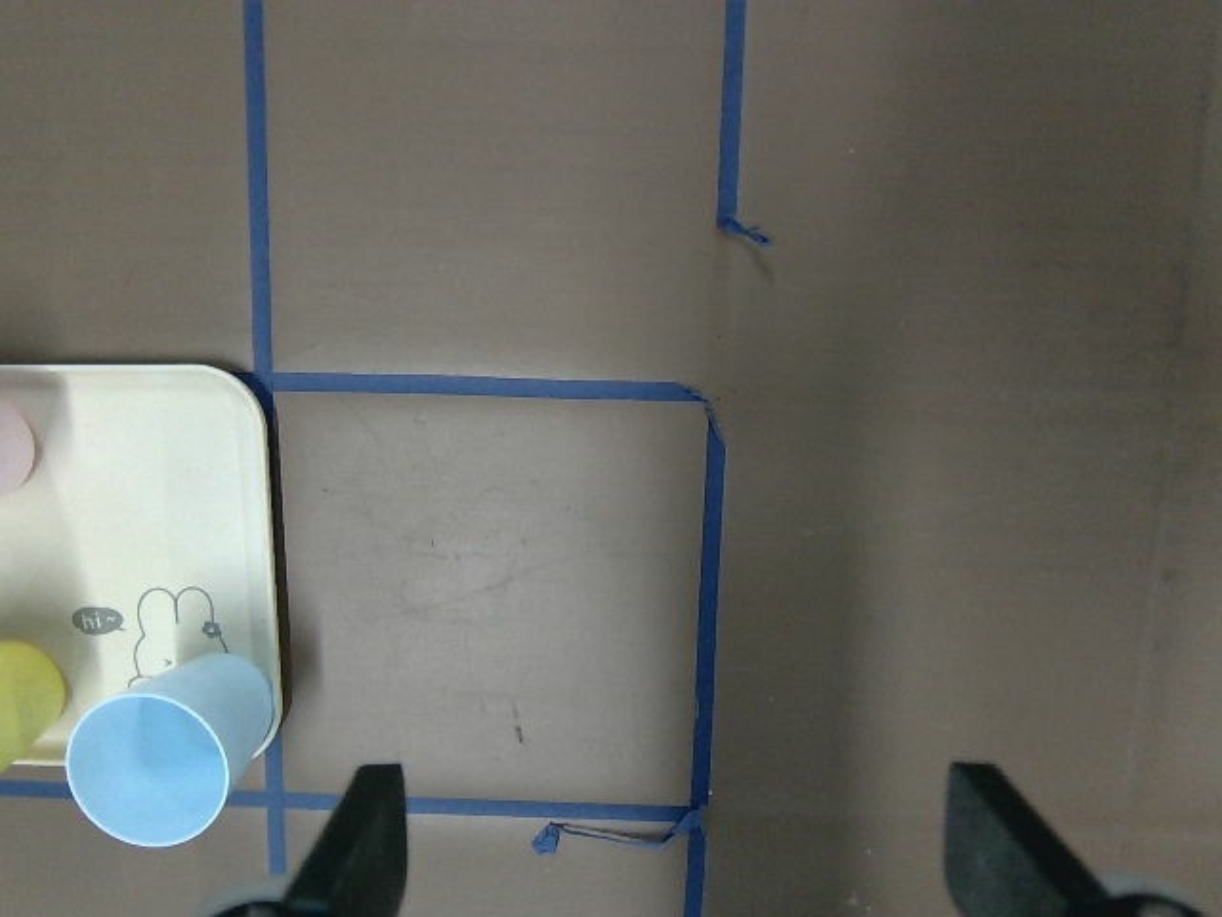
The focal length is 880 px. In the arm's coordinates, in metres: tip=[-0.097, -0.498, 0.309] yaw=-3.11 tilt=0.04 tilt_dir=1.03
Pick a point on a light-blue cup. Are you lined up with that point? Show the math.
Light-blue cup: pixel (159, 755)
Going straight down, the gripper lands at: (652, 488)
Error right in the image: about -0.259 m
Error up in the image: about -0.137 m
Image right, in the arm's axes = (cos(yaw), sin(yaw)) = (cos(-3.11), sin(-3.11)) = (-1.000, -0.032)
Image up, in the arm's axes = (-sin(yaw), cos(yaw)) = (0.032, -1.000)
Move = error right * image right + error up * image up = -0.259 * (-1.000, -0.032) + (-0.137) * (0.032, -1.000) = (0.255, 0.145) m
Target = tip + move = (-0.097, -0.498) + (0.255, 0.145) = (0.158, -0.353) m
Distance to move = sqrt(0.255^2 + 0.145^2) = 0.293 m
Lined up (within 0.02 m)? 0.293 >= 0.02, so no
